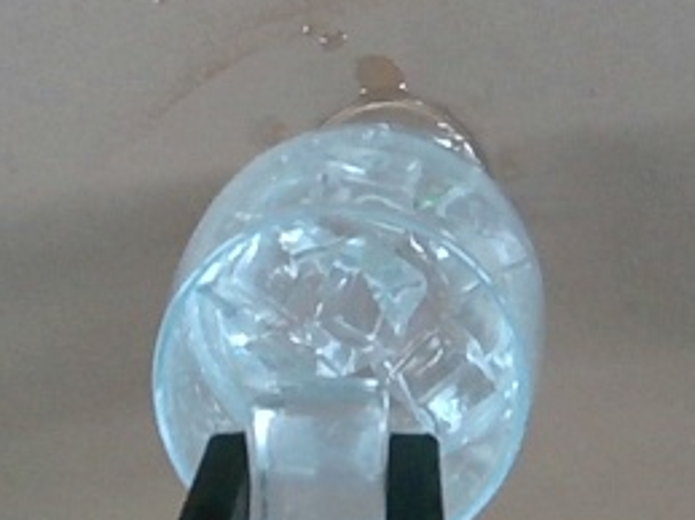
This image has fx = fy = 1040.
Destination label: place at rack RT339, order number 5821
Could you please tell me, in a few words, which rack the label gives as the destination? Rack RT339
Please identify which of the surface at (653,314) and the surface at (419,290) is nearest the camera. Checking the surface at (653,314) against the surface at (419,290), the one with less depth is the surface at (419,290).
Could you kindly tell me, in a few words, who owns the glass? Can't tell from the photo.
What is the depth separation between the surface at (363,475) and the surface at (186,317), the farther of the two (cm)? The depth gap between the surface at (363,475) and the farther surface at (186,317) is 2.6 centimeters.
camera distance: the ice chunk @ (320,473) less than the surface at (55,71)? Yes
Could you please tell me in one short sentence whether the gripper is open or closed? The gripper is partly open, with its dark fingers on either side of a clear block.
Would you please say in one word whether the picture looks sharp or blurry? Blurry
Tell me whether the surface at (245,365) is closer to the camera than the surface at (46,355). Yes
